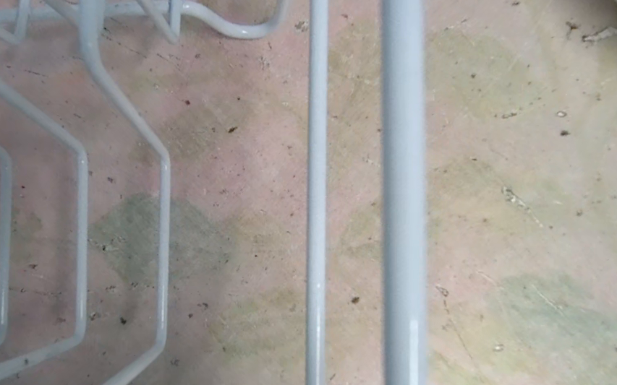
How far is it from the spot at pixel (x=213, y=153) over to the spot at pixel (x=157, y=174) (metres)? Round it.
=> Measured in 3D, the distance from the spot at pixel (x=213, y=153) to the spot at pixel (x=157, y=174) is 0.02 m.
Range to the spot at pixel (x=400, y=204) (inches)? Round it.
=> The spot at pixel (x=400, y=204) appears at a camera distance of 2 in.
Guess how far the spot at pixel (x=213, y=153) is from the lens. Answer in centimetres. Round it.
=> In this image, the depth of the spot at pixel (x=213, y=153) is roughly 17 cm.
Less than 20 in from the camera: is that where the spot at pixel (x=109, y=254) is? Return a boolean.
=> true
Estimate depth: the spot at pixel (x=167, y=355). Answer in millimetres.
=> From the lens, the spot at pixel (x=167, y=355) is about 160 mm away.
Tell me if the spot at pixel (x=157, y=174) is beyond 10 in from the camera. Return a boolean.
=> false
